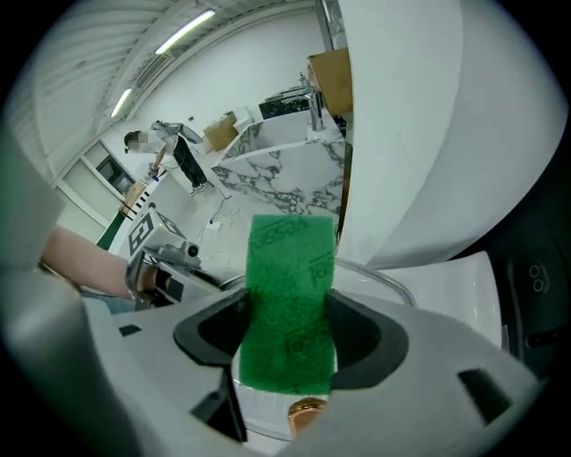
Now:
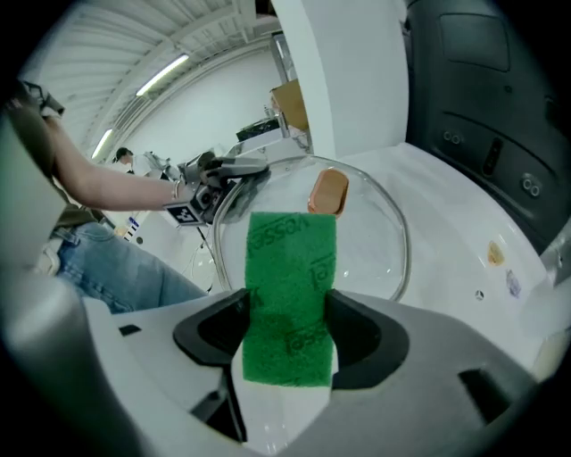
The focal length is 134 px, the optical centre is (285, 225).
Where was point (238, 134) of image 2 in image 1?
[262, 105]
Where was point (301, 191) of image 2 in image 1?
hidden
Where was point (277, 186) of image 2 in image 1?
hidden
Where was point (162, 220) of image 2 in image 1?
[177, 184]
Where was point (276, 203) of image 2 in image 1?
hidden
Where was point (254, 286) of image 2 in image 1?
on the gripper
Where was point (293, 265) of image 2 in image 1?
moved
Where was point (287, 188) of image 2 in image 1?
hidden
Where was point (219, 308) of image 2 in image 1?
on the gripper
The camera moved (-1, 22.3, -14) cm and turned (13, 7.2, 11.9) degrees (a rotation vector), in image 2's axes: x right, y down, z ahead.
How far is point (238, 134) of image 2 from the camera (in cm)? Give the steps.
In image 1: (262, 105)
Lens distortion: too large to triangulate
Depth ≈ 115.7 cm
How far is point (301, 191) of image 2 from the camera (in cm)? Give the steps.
In image 1: hidden, so can't triangulate
Depth ≈ 27.7 cm
